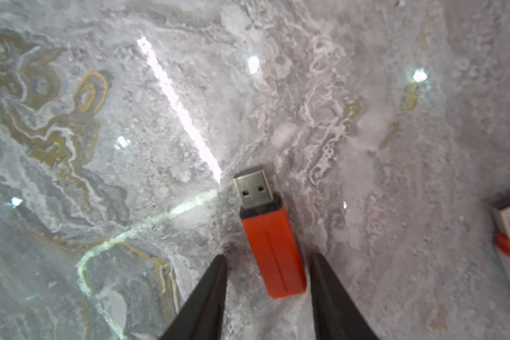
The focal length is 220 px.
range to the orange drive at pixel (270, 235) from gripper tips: 0.8 in.
